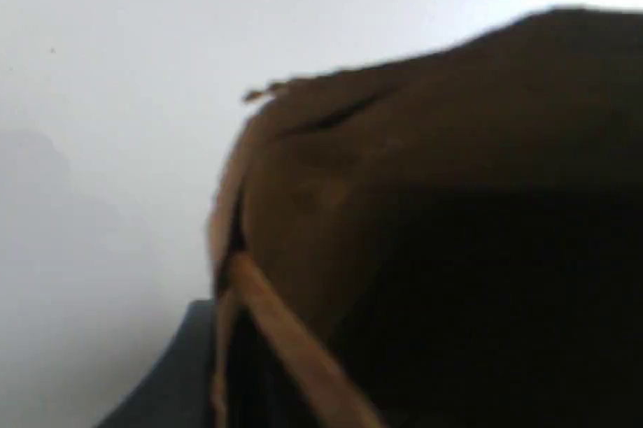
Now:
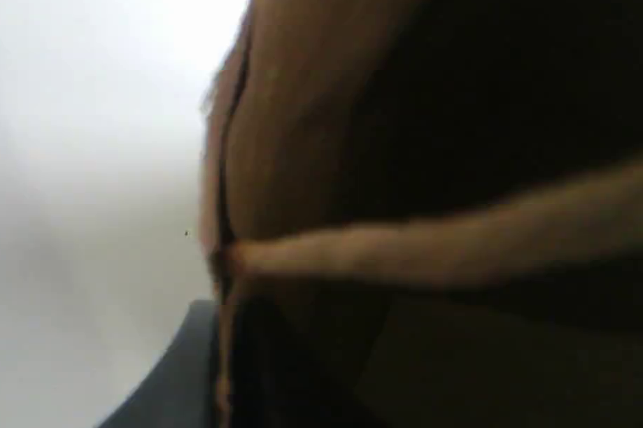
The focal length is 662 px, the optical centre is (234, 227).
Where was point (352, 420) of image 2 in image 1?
on the gripper
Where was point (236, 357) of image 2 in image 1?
on the gripper
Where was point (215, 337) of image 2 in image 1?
on the gripper
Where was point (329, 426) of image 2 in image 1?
on the gripper
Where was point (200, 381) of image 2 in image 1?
on the gripper
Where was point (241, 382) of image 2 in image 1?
on the gripper
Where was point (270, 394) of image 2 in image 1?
on the gripper
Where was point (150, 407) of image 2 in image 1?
on the gripper
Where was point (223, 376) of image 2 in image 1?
on the gripper
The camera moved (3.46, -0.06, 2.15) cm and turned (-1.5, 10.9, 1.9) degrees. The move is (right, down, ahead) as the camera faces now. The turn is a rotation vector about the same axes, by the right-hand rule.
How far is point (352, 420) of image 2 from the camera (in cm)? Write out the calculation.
Match in image 1: it moves with the camera, so can't triangulate
Estimated depth ~ 7.6 cm
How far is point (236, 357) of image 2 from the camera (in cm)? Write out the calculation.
Match in image 1: it moves with the camera, so can't triangulate
Estimated depth ~ 9.9 cm
